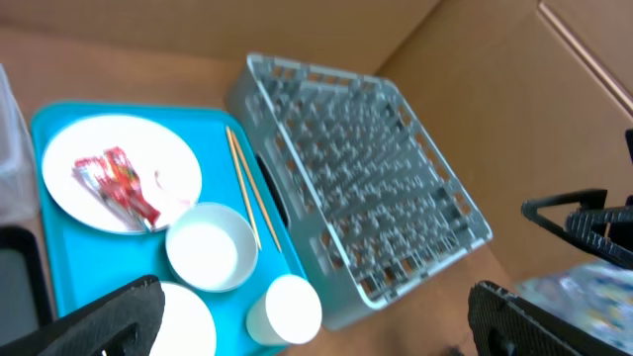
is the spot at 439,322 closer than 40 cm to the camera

No.

